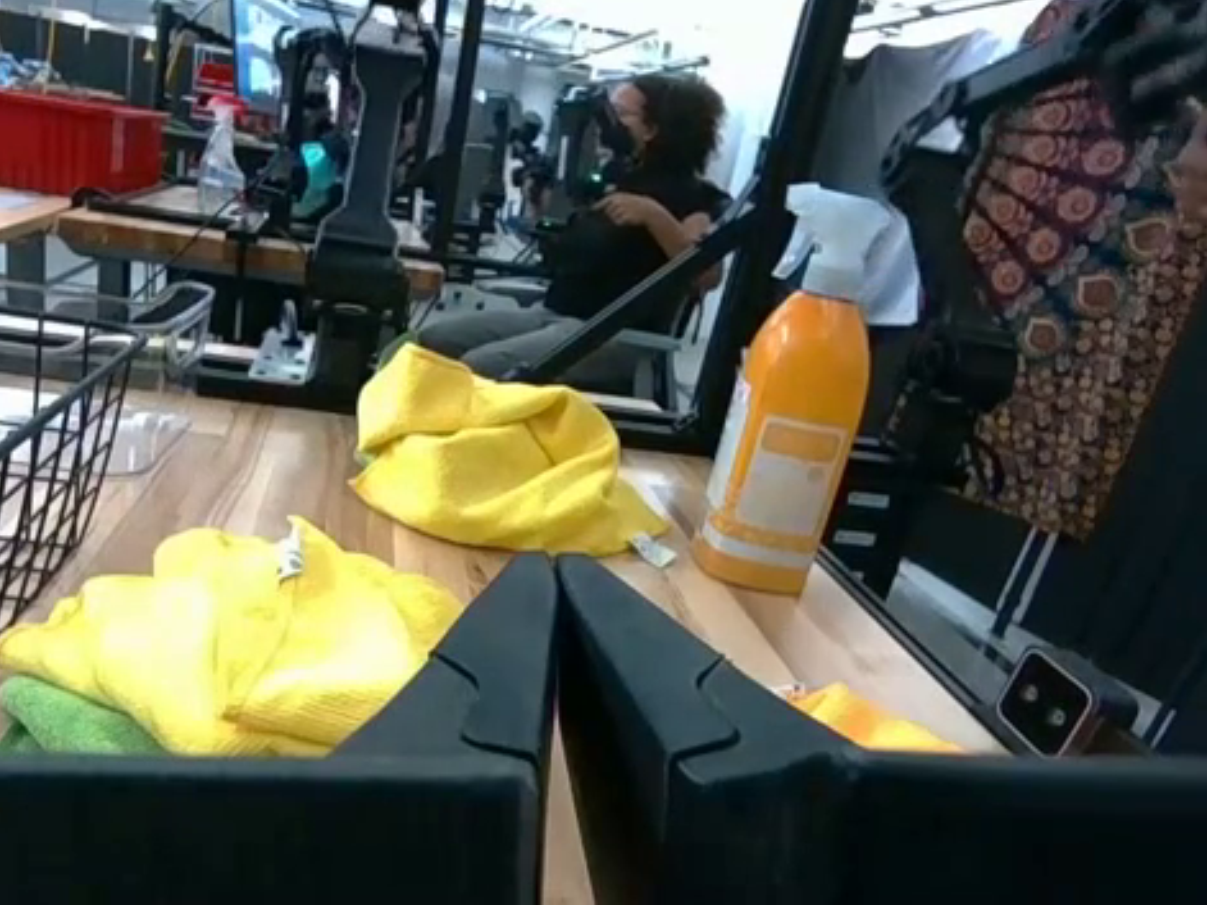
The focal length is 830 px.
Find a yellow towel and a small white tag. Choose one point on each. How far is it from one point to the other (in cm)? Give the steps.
Yellow towel: pixel (493, 455), depth ≈ 56.2 cm
Small white tag: pixel (647, 544), depth ≈ 59.1 cm
Offset across the image ≈ 12.7 cm
Depth offset = 59.1 - 56.2 = 2.9 cm
Distance = sqrt(offset across the image^2 + depth offset^2) = sqrt(12.7^2 + 2.9^2) = 13.0 cm
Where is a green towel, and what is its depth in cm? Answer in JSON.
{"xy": [60, 724], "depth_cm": 29.2}
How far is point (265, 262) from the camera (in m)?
1.725
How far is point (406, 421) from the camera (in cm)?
58.3
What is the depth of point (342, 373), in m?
0.748
